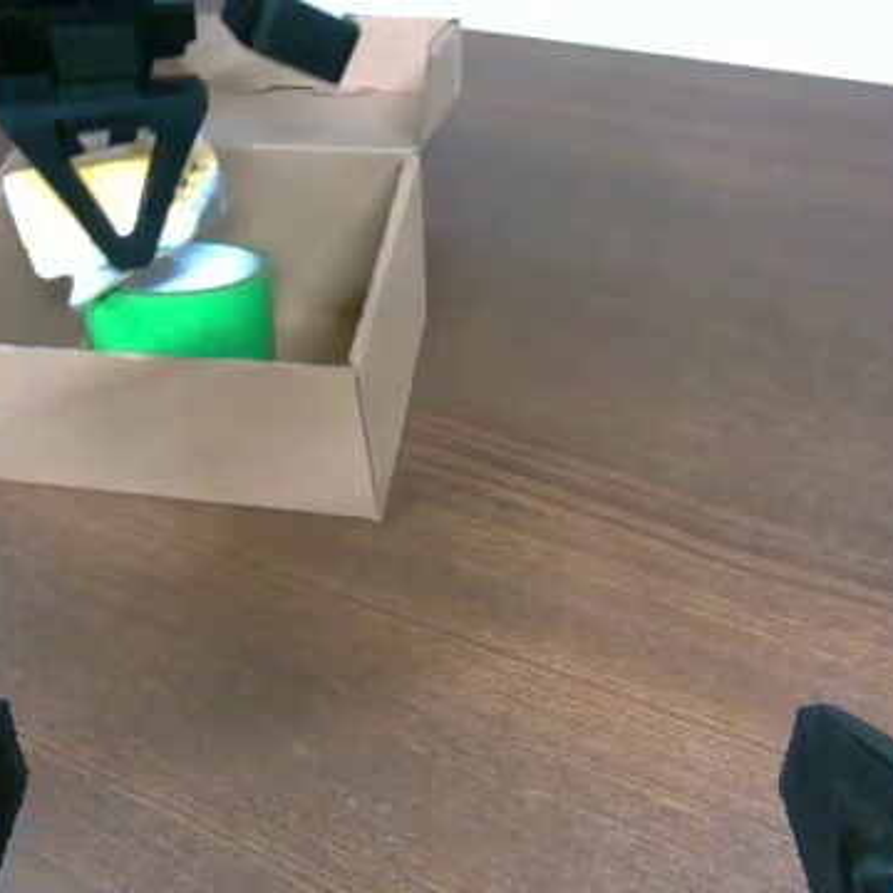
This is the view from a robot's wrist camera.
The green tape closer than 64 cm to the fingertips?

yes

